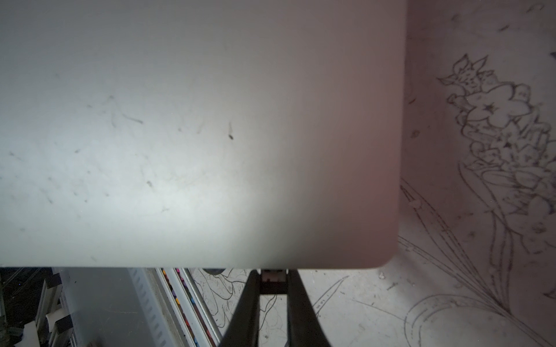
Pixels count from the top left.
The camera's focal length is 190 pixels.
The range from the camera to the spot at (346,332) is 0.136 m.
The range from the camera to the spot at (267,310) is 0.171 m.
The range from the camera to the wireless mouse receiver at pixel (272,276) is 0.084 m.
